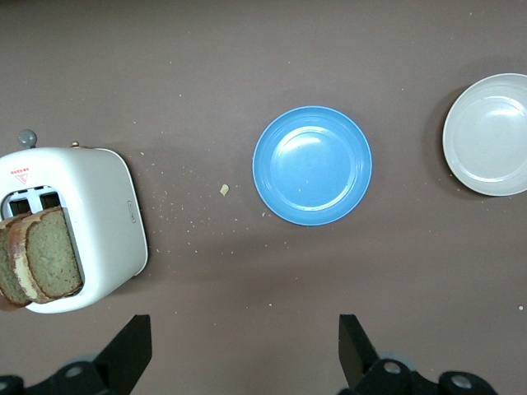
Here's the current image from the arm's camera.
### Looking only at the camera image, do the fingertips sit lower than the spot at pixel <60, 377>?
No.

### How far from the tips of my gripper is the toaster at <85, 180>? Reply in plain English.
My estimate: 14.2in.

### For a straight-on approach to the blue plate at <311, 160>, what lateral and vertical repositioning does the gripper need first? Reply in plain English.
The offset is 3.4in to the right and 3.8in up.

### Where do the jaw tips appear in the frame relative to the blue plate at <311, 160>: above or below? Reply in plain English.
In the frame, the jaw tips are below the blue plate at <311, 160>.

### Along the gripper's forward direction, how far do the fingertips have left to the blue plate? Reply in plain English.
Looks like 15.4in.

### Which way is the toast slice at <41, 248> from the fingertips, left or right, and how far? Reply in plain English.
It's 10.0in to the left.

